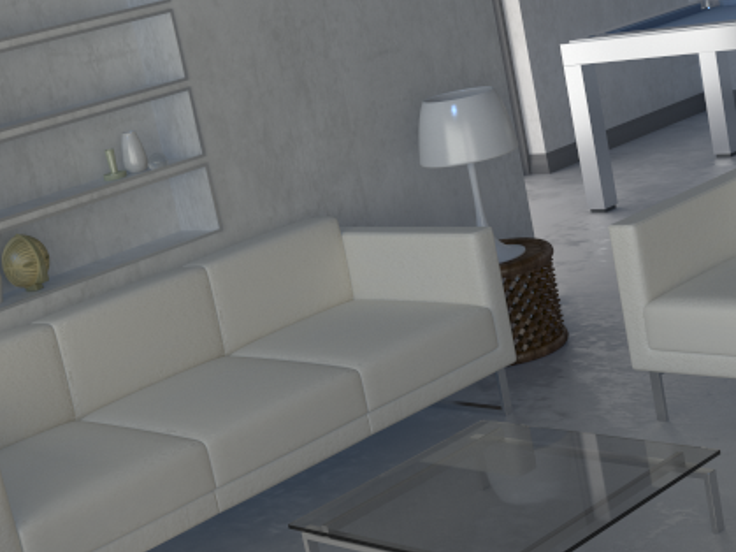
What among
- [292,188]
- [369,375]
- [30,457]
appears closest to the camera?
[30,457]

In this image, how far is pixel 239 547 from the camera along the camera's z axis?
13.9 feet

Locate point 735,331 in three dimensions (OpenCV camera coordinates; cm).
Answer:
(99, 15, 423)

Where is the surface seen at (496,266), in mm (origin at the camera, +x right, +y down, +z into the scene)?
(394, -29, 4800)

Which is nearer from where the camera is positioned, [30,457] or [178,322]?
[30,457]

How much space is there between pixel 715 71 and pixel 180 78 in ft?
12.8

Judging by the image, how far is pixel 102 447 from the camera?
161 inches

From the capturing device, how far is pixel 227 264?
4.84m

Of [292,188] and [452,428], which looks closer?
[452,428]

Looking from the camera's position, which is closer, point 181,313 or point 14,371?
point 14,371

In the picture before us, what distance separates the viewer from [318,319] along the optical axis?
4.98 m

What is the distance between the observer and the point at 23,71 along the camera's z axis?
190 inches

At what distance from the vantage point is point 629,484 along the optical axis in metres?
3.63

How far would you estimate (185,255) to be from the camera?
5.01m

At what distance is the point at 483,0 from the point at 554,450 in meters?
2.50

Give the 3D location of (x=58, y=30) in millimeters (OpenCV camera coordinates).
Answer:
(-929, -735, 4672)

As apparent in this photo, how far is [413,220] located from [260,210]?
28.5 inches

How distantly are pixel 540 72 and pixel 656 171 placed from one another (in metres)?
0.94

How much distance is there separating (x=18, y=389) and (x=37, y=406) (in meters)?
0.08

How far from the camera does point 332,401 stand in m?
4.33

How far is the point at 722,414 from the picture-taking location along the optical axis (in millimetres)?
4505

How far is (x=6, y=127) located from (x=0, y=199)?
0.32 m

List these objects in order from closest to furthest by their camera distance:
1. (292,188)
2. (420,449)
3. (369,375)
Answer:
(369,375), (420,449), (292,188)
